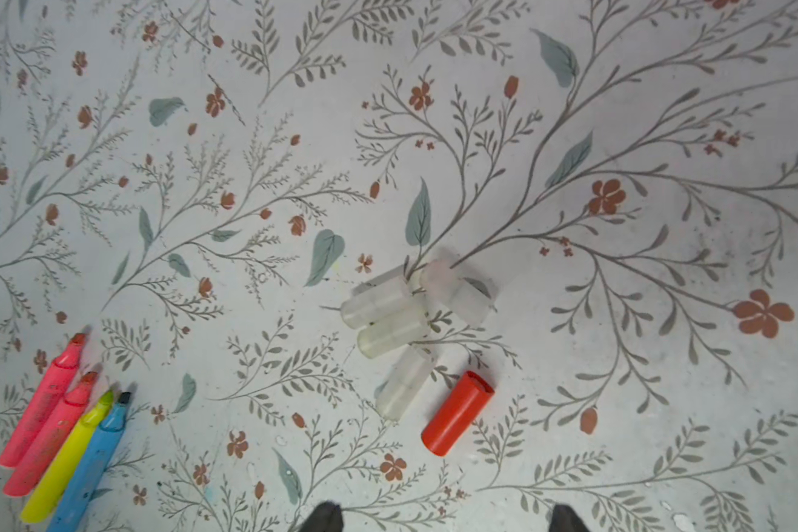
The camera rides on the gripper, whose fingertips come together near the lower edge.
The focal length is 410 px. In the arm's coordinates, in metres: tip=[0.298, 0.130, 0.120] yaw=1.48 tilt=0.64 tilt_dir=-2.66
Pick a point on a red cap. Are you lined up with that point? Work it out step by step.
Red cap: at (470, 395)
Where the gripper would land if lowered vertically: (522, 421)
Error right in the image: about -0.021 m
Error up in the image: about 0.013 m
Image right, in the arm's axes = (cos(yaw), sin(yaw)) = (cos(1.48), sin(1.48)) = (0.091, 0.996)
Image up, in the arm's axes = (-sin(yaw), cos(yaw)) = (-0.996, 0.091)
Move = error right * image right + error up * image up = -0.021 * (0.091, 0.996) + 0.013 * (-0.996, 0.091) = (-0.015, -0.020) m
Goal = tip + move = (0.298, 0.130) + (-0.015, -0.020) = (0.283, 0.110) m
Distance to move = sqrt((-0.015)^2 + (-0.020)^2) = 0.025 m
Lined up (within 0.02 m)? 0.025 >= 0.02, so no
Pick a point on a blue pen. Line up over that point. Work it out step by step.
Blue pen: at (99, 453)
Where the gripper would land if lowered vertically: (522, 421)
Error right in the image: about -0.281 m
Error up in the image: about -0.038 m
Image right, in the arm's axes = (cos(yaw), sin(yaw)) = (cos(1.48), sin(1.48)) = (0.091, 0.996)
Image up, in the arm's axes = (-sin(yaw), cos(yaw)) = (-0.996, 0.091)
Move = error right * image right + error up * image up = -0.281 * (0.091, 0.996) + (-0.038) * (-0.996, 0.091) = (0.012, -0.283) m
Goal = tip + move = (0.298, 0.130) + (0.012, -0.283) = (0.310, -0.153) m
Distance to move = sqrt(0.012^2 + (-0.283)^2) = 0.283 m
Lined up to begin with (within 0.02 m)? 0.283 >= 0.02, so no
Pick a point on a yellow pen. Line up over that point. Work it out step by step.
Yellow pen: at (46, 496)
Where the gripper would land if lowered vertically: (522, 421)
Error right in the image: about -0.337 m
Error up in the image: about -0.072 m
Image right, in the arm's axes = (cos(yaw), sin(yaw)) = (cos(1.48), sin(1.48)) = (0.091, 0.996)
Image up, in the arm's axes = (-sin(yaw), cos(yaw)) = (-0.996, 0.091)
Move = error right * image right + error up * image up = -0.337 * (0.091, 0.996) + (-0.072) * (-0.996, 0.091) = (0.041, -0.342) m
Goal = tip + move = (0.298, 0.130) + (0.041, -0.342) = (0.339, -0.212) m
Distance to move = sqrt(0.041^2 + (-0.342)^2) = 0.344 m
Lined up to begin with (within 0.02 m)? 0.344 >= 0.02, so no
